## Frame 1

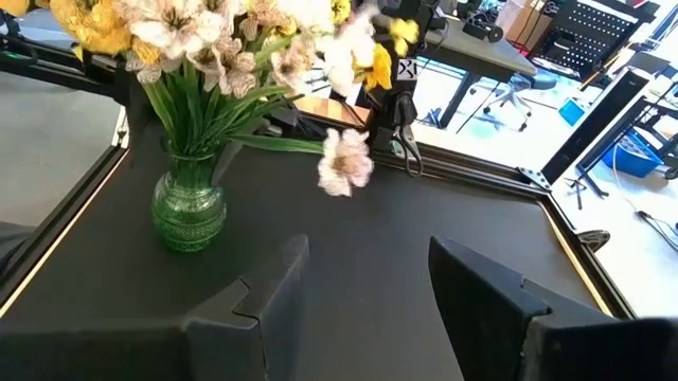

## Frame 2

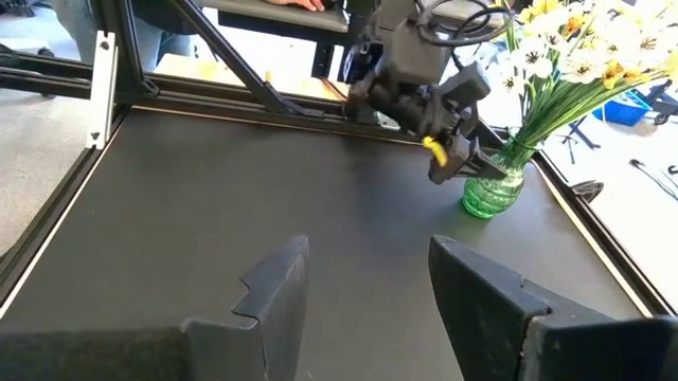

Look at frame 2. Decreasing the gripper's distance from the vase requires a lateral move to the right.
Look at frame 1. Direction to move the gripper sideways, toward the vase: left.
